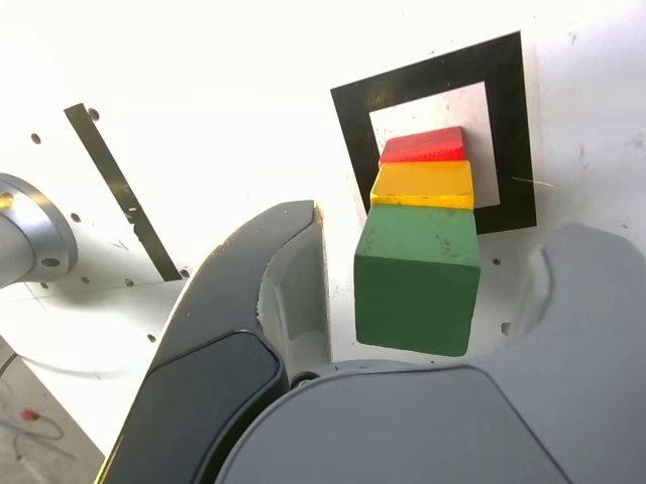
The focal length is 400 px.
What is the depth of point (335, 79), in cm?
21.8
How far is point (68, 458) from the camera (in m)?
2.360
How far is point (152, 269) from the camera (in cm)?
33.6
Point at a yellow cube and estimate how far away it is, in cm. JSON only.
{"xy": [434, 184], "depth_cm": 16.2}
